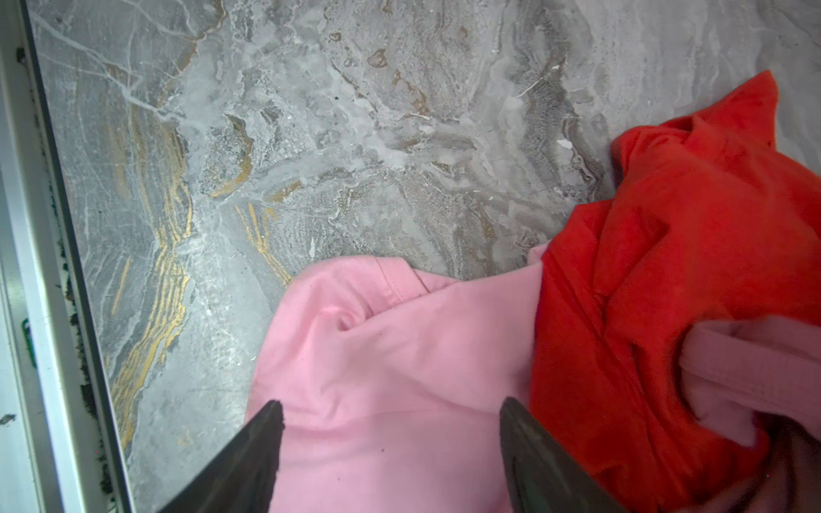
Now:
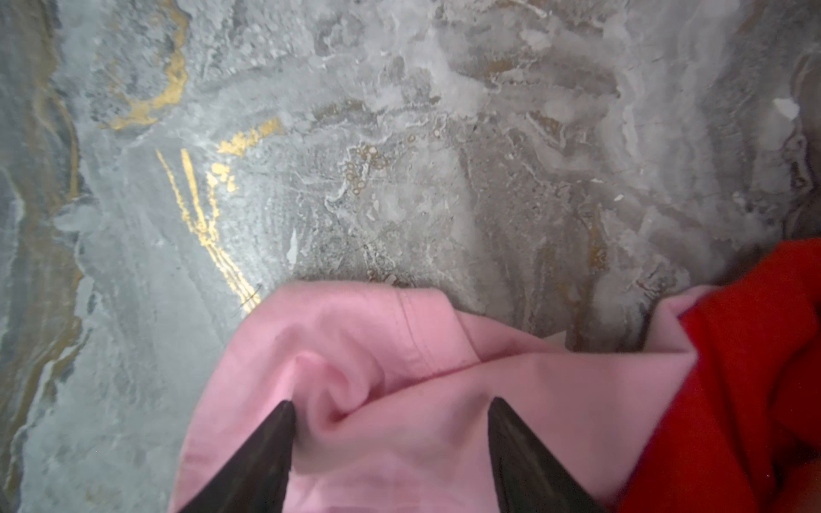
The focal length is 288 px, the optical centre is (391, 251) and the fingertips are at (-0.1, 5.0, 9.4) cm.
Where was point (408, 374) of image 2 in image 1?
[387, 306]
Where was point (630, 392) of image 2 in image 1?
[515, 292]
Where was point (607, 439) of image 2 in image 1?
[509, 321]
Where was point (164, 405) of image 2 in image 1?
[235, 359]
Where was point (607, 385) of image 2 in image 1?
[501, 292]
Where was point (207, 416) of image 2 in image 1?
[269, 351]
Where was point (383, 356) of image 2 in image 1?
[371, 296]
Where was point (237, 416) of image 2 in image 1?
[287, 348]
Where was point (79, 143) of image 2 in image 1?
[193, 206]
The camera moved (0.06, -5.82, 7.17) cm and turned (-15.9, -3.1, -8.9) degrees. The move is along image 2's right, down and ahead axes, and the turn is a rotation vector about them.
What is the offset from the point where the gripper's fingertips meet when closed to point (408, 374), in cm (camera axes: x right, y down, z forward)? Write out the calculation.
Same point in image 1: (387, 306)
Lens distortion: small
Without the rotation = (387, 306) rotated by (15.9, 3.1, 8.9) degrees = (400, 226)
Disparity in y = 226 - 374 = -148 px
Pixels from centre = 226 - 251 = -25 px
Depth = (focal length · move down - pixels from centre · move ahead) / disparity = (288 · (-5.82) - (-25) · 7.17) / (-148) = (-1676.16 - (-179.25)) / (-148) = -1496.91 / (-148) = 10.1 cm
Right of the camera ≈ 0.6 cm
Down from the camera ≈ 4.1 cm
Offset = (right, down, depth) - fingertips = (0.6, 4.1, 10.1) - (-0.1, 5.0, 9.4) = (0.7, -0.9, 0.7) cm
Would closing now pinch that exact spot? maybe
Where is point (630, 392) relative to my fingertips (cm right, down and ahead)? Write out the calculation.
Same point in image 1: (515, 292)
Lens distortion: small
Without the rotation = (515, 292) rotated by (15.9, 3.1, 8.9) degrees = (531, 232)
Disparity in y = 232 - 392 = -160 px
Pixels from centre = 232 - 251 = -19 px
Depth = (focal length · move down - pixels from centre · move ahead) / disparity = (288 · (-5.82) - (-19) · 7.17) / (-160) = (-1676.16 - (-136.23)) / (-160) = -1539.93 / (-160) = 9.6 cm
Right of the camera ≈ 8.1 cm
Down from the camera ≈ 4.4 cm
Offset = (right, down, depth) - fingertips = (8.1, 4.4, 9.6) - (-0.1, 5.0, 9.4) = (8.2, -0.6, 0.2) cm
Would closing now pinch that exact spot? no
